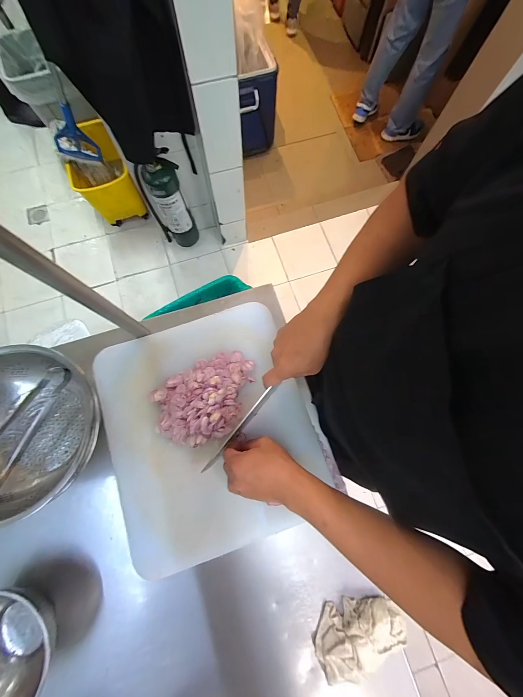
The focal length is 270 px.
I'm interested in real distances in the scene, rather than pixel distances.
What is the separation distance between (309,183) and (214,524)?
1926 mm

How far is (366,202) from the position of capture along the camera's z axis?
152.5 cm

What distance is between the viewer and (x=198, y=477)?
45.8 cm

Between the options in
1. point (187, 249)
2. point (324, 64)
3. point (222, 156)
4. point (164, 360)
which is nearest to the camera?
point (164, 360)

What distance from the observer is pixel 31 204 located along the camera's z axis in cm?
156.2

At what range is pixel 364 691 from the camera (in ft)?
1.36

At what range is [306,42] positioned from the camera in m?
1.95

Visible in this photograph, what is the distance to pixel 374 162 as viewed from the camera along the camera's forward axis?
1.80 m

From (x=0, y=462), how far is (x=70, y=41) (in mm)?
1011

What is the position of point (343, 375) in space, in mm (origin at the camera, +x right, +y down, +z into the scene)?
(94, 32, 307)

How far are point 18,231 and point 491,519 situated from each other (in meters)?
2.07

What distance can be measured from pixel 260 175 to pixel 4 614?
2.02 m

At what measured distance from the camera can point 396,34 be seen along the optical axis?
1390mm

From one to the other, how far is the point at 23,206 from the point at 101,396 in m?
1.79

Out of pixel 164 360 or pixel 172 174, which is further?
pixel 172 174

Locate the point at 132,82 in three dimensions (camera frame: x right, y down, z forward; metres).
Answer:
(-0.392, -0.810, 0.813)

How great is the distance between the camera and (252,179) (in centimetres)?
167.6

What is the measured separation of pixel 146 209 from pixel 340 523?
61.78 inches

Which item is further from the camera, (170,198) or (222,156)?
(170,198)

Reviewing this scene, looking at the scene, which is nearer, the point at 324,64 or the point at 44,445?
the point at 44,445

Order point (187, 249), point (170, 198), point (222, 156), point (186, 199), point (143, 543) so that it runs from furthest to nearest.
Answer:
1. point (187, 249)
2. point (186, 199)
3. point (170, 198)
4. point (222, 156)
5. point (143, 543)

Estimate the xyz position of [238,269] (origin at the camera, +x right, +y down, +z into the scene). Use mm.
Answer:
(-129, -446, 1503)

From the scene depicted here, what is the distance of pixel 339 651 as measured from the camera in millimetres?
394
